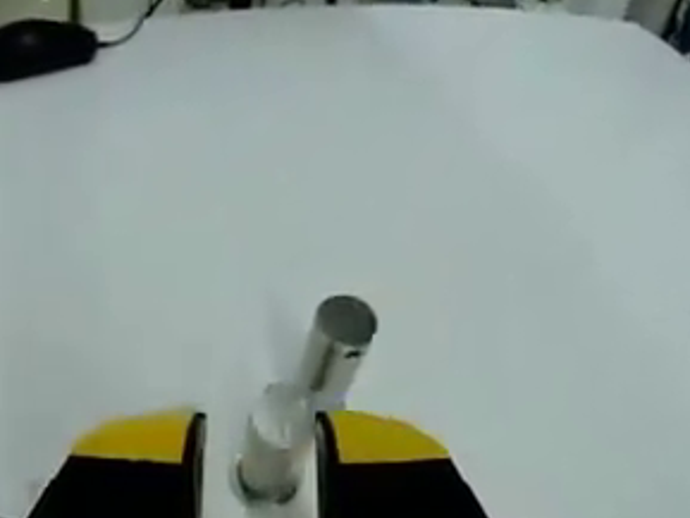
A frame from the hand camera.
Estimate how far from the lens the spot at (359,428) is. In cm, please.

9.6 centimeters

Looking at this photo, what's the depth of the spot at (208,25) (cm)?

41.1 centimeters

What's the z-distance of the spot at (450,309) from the camera (cm)?

24.8 centimeters

